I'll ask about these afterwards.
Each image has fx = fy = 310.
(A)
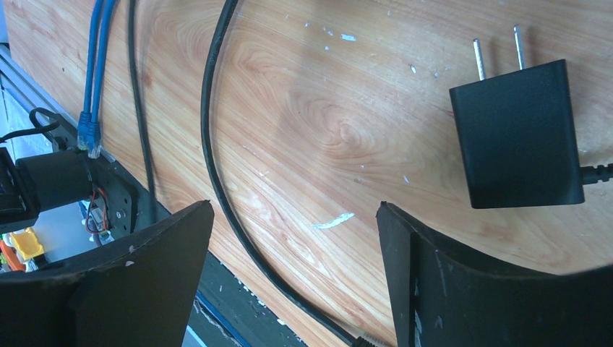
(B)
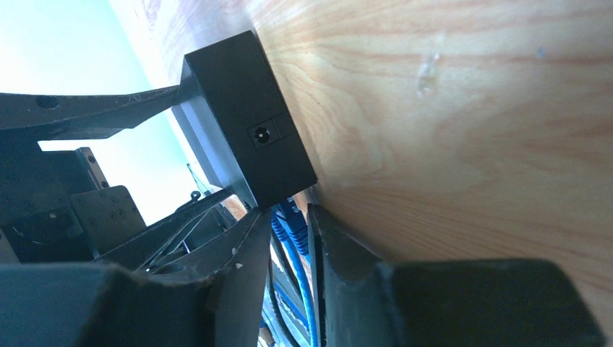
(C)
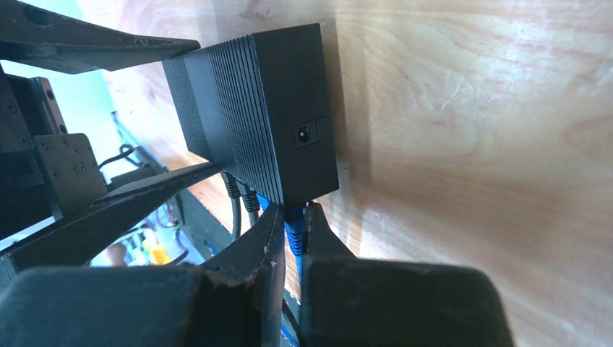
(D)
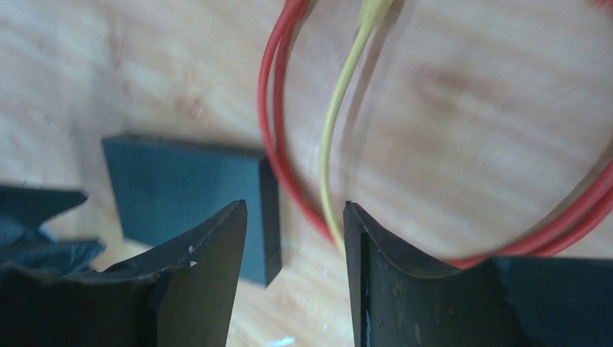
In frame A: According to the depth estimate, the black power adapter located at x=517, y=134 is 11.3cm from the camera.
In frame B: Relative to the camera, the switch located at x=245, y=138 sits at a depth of 12.2cm.
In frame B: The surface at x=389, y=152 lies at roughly 8.4cm from the camera.
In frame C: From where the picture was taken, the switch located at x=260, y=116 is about 12.3cm away.
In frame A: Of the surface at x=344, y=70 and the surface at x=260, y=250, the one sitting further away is the surface at x=260, y=250.
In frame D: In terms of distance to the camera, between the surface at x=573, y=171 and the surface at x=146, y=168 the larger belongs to the surface at x=146, y=168.
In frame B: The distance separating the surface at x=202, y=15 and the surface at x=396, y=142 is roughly 13.9cm.
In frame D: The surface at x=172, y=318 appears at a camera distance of 6.7cm.
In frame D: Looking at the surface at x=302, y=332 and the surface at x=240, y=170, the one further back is the surface at x=302, y=332.
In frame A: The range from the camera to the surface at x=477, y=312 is 6.1cm.
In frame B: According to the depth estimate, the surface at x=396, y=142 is 8.0cm from the camera.
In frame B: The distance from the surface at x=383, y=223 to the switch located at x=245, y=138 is 6.0cm.
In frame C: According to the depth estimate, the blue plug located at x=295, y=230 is 10.4cm from the camera.
